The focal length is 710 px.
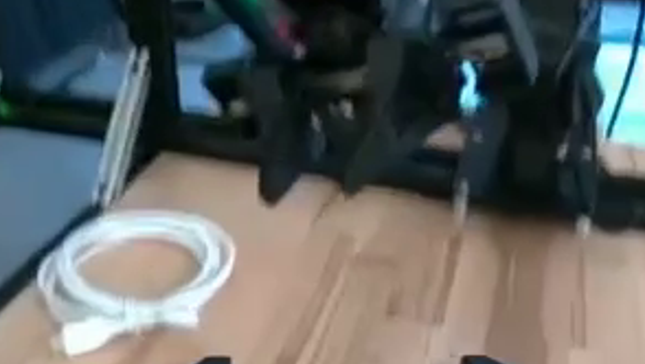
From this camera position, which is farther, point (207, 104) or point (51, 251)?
point (207, 104)

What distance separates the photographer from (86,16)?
3529 millimetres

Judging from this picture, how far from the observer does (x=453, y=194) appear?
0.672 meters

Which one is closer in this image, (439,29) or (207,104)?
(439,29)

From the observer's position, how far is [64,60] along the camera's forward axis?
3.439m

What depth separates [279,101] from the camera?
38.9 centimetres

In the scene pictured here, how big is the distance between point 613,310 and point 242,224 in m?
0.312

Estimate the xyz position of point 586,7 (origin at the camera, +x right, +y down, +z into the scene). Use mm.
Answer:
(206, -134, 583)

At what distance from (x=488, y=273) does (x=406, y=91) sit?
10.74 inches

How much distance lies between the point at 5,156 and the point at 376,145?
8.520 ft

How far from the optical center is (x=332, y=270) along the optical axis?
22.68 inches

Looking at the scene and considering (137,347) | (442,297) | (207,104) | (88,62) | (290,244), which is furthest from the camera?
(88,62)

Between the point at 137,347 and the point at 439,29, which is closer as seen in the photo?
the point at 439,29

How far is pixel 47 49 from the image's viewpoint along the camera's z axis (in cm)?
332.2

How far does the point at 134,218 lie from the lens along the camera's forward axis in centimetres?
61.0

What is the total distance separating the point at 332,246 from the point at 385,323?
0.105 metres

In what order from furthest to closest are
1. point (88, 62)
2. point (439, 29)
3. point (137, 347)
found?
point (88, 62)
point (137, 347)
point (439, 29)

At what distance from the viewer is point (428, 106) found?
36.0cm

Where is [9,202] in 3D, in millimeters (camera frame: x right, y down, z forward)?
(-1049, 71, 2332)

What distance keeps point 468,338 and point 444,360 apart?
0.030 meters

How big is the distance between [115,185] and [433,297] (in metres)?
0.318

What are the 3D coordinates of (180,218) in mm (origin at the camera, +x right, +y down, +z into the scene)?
(-123, 32, 612)

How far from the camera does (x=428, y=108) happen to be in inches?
14.16
